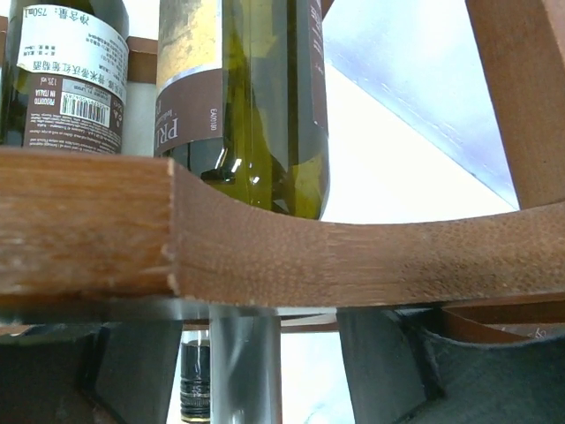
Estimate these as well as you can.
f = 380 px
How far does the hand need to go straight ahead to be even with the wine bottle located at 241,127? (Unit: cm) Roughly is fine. About 3 cm
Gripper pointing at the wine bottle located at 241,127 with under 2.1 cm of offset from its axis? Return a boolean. False
